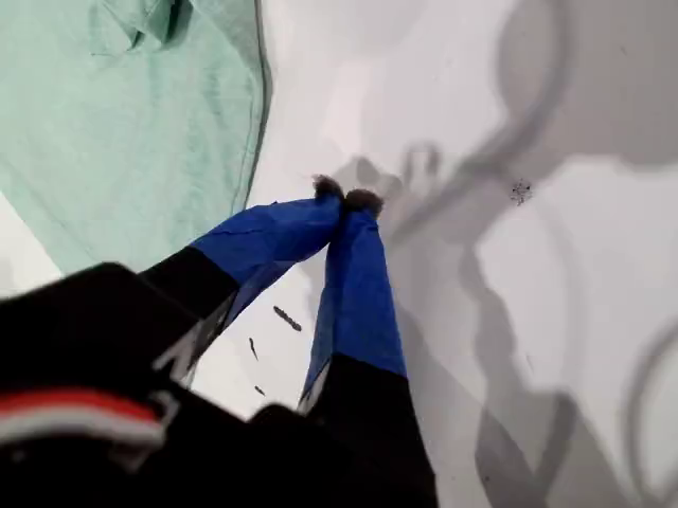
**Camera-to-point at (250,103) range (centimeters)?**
18.8

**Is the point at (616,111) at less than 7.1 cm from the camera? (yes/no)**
No.

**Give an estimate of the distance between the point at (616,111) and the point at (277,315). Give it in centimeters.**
13.7

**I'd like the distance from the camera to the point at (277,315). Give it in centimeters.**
21.0

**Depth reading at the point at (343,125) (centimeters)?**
17.5

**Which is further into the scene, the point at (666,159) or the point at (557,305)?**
point at (557,305)

